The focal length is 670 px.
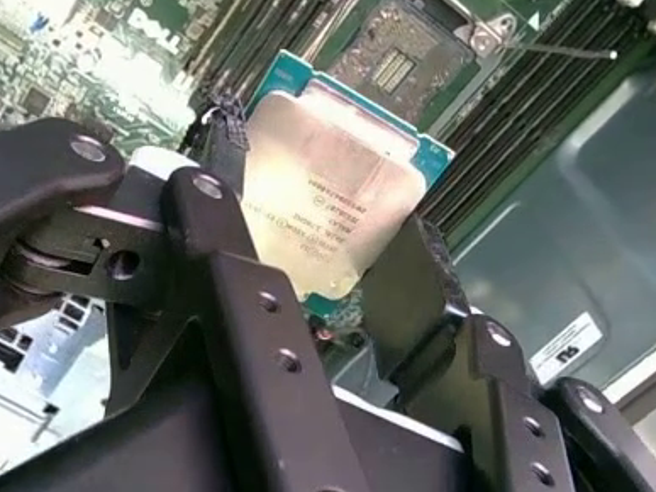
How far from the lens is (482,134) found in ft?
1.110

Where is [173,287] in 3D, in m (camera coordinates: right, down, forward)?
(-0.023, 0.006, 0.098)

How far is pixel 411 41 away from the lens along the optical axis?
31.4 centimetres

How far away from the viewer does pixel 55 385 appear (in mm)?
316

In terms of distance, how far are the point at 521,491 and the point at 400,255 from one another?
0.077 metres

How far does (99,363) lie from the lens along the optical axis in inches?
11.78

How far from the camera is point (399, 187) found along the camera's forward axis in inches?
6.08

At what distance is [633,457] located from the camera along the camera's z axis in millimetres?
110

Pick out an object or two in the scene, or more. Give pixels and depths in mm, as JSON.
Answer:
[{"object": "socket", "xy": [404, 39], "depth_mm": 314}, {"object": "cpu", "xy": [328, 194], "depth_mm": 154}]

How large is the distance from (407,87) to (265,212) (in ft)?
0.627

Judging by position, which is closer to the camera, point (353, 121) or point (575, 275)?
point (353, 121)

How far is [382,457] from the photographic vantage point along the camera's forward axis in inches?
3.40

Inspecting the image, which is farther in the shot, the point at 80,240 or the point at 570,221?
the point at 570,221

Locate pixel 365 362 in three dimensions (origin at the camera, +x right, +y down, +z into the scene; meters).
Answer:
(0.021, 0.066, 0.388)

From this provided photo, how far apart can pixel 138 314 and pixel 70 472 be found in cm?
5.1

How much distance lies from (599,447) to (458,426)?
0.024 m

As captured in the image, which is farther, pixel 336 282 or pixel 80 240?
pixel 336 282

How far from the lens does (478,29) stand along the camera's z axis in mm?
312
